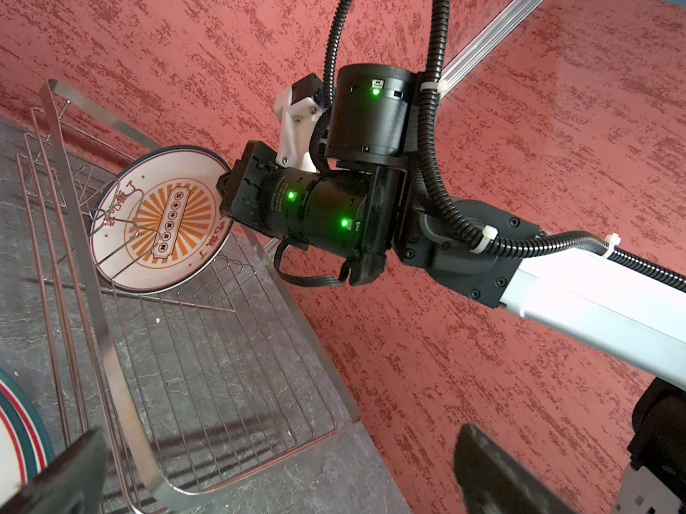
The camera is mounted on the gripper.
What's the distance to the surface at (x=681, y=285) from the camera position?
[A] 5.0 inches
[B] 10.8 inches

[B] 10.8 inches

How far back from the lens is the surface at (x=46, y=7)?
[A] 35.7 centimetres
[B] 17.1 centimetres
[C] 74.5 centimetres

[A] 35.7 centimetres

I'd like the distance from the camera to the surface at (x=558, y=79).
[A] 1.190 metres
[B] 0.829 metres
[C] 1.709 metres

[B] 0.829 metres

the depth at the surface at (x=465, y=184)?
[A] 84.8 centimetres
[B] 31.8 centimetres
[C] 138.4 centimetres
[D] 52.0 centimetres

[A] 84.8 centimetres

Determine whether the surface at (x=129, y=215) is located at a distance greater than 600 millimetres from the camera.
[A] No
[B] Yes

[A] No

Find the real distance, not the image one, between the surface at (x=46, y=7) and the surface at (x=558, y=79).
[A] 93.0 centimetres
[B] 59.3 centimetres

[A] 93.0 centimetres

